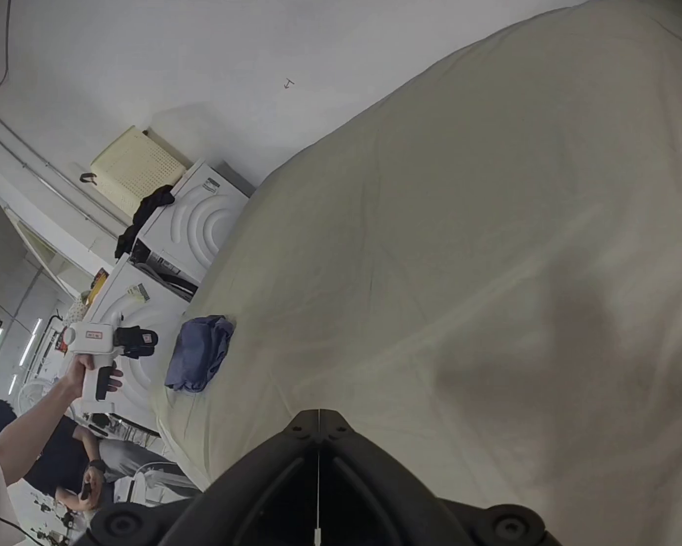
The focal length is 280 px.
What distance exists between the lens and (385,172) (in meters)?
0.440

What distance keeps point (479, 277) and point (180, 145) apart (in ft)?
5.594

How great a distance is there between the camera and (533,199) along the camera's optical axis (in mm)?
211

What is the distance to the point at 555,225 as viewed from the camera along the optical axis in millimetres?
183

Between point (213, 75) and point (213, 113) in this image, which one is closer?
point (213, 75)

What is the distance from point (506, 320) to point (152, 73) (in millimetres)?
1672

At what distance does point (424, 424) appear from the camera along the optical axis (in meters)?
0.171

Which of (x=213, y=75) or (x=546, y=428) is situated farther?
(x=213, y=75)

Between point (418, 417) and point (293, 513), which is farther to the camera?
point (418, 417)

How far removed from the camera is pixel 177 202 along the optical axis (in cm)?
110.1

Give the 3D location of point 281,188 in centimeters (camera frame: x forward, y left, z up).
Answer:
(91.4, 19.8, 29.1)

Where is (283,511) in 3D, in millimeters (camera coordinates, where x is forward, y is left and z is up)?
(59, 15, -68)

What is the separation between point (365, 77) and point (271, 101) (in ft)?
1.385

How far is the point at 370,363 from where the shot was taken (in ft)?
0.780

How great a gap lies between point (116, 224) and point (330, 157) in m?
1.725

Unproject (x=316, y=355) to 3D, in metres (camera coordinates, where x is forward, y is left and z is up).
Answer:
(0.294, 0.027, -0.089)

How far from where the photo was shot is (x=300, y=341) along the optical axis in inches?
12.88

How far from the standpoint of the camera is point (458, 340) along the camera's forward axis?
0.636 feet

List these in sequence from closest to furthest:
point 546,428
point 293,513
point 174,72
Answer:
point 293,513 → point 546,428 → point 174,72

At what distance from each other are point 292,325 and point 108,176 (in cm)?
139.6

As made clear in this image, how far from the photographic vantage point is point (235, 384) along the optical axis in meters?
0.375

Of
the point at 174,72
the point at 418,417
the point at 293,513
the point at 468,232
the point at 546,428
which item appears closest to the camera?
the point at 293,513

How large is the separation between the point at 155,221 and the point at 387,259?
3.636ft
